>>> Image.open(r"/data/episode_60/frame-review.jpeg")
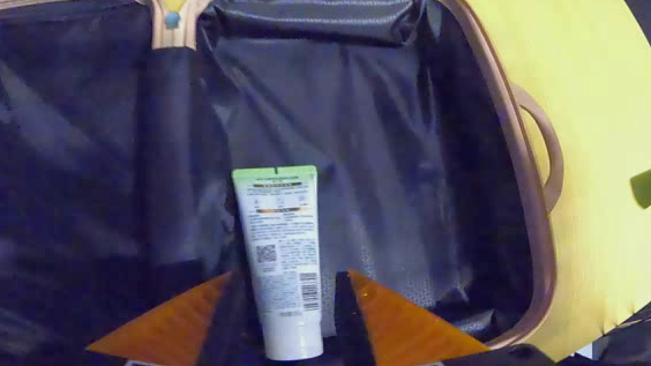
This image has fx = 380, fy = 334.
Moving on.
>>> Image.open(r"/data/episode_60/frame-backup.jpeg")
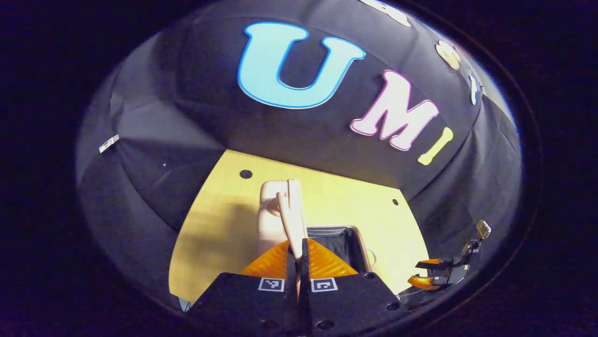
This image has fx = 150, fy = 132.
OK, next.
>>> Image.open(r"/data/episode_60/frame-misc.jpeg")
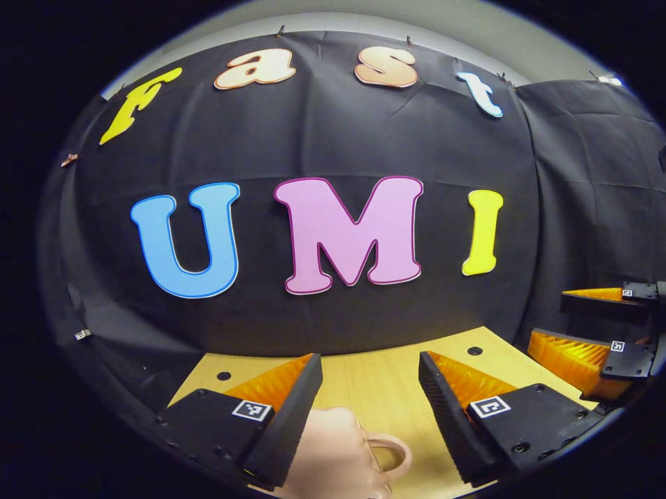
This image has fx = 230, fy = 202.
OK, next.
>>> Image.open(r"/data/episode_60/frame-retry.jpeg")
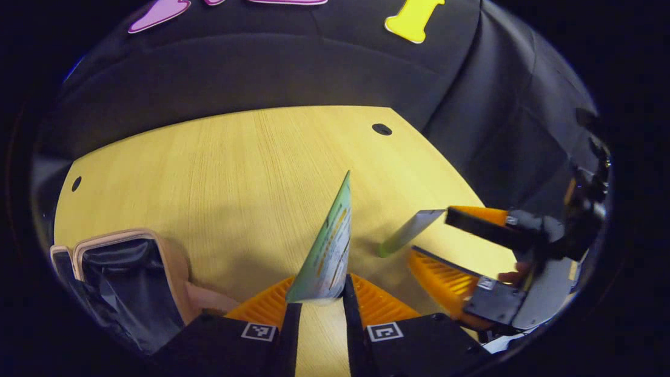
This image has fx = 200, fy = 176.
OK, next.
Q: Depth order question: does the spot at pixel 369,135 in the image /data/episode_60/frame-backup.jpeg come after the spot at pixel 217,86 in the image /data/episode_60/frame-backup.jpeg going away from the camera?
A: Yep.
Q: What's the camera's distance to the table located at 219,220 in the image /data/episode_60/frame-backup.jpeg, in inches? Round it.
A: 16
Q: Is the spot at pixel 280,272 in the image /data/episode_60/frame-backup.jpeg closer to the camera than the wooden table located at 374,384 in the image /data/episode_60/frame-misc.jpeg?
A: Yep.
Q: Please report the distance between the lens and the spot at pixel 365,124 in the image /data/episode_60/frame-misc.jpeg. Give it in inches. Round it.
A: 20
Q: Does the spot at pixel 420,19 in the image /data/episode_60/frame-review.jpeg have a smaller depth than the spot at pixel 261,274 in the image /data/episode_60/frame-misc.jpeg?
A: Yep.
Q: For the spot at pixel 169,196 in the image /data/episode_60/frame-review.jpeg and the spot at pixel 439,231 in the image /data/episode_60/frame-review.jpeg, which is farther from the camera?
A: spot at pixel 439,231 in the image /data/episode_60/frame-review.jpeg
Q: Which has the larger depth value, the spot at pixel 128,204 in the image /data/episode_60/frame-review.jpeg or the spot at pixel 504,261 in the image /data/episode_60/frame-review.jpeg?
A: spot at pixel 504,261 in the image /data/episode_60/frame-review.jpeg
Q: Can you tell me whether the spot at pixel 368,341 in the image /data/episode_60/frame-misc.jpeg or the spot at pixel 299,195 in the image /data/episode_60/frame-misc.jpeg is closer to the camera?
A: spot at pixel 299,195 in the image /data/episode_60/frame-misc.jpeg
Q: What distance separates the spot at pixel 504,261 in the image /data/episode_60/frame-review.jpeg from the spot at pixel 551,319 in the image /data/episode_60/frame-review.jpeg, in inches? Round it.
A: 6
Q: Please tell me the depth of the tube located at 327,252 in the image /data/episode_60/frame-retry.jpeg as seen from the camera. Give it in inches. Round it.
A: 4
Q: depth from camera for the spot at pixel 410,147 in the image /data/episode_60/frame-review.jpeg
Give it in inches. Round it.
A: 11
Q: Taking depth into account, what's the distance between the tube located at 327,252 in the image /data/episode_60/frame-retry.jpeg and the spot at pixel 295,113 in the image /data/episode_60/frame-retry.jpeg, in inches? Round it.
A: 16
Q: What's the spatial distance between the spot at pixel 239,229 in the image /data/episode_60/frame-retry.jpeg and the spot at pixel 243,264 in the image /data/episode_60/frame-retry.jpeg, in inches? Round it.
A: 2
